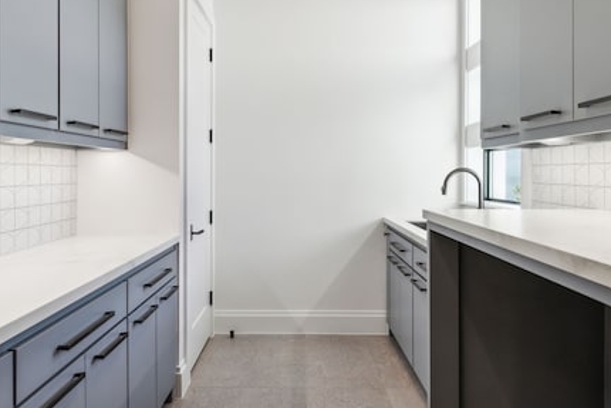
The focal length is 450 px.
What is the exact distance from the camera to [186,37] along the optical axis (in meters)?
2.59

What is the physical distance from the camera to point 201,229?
3.05 m

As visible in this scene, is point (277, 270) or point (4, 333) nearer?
point (4, 333)

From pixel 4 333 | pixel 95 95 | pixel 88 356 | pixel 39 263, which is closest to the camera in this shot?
pixel 4 333

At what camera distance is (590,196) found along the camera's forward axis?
7.03ft

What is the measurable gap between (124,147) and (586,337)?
234 cm

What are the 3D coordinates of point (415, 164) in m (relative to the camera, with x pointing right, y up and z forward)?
(0.86, 0.32, 3.59)

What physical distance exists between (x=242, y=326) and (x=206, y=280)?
51 cm

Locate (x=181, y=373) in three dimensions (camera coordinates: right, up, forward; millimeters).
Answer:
(-705, -946, 2627)

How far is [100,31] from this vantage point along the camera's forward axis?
83.0 inches

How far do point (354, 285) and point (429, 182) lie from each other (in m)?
1.00

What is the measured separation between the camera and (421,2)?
349 centimetres

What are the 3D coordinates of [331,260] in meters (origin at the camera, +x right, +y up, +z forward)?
(0.20, -0.44, 3.64)

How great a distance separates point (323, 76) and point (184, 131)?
1.41 meters

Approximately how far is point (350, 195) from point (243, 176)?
853mm

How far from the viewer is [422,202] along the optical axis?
142 inches

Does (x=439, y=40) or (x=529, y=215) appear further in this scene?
(x=439, y=40)

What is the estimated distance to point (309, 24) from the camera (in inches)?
138

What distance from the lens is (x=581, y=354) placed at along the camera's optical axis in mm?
1890

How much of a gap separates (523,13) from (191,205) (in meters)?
2.02

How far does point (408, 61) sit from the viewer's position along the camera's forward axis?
11.6 ft

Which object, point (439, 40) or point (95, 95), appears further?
point (439, 40)

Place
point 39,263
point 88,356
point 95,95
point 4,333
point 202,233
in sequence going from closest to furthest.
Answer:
point 4,333, point 88,356, point 39,263, point 95,95, point 202,233
